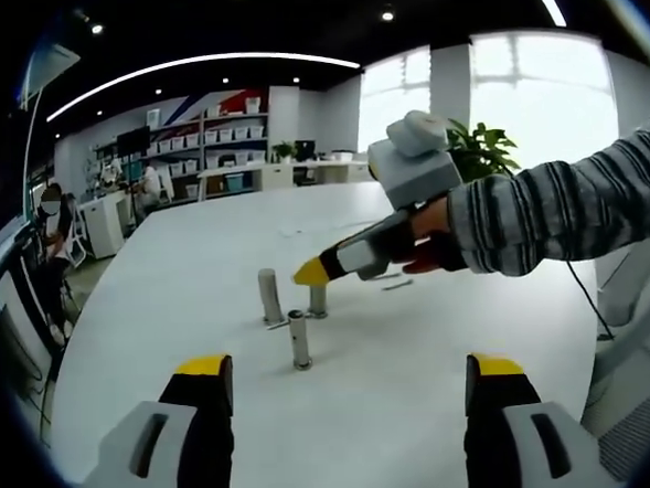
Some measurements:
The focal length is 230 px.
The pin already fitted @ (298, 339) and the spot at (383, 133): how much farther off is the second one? The gap is 351.3 centimeters.
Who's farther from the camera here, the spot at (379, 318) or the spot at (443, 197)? The farther one is the spot at (379, 318).
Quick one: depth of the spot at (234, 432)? Depth: 12.7 centimeters.
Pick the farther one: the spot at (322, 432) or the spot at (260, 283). The spot at (260, 283), I'd say.
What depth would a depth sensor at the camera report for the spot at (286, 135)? I'd say 500.7 centimeters.
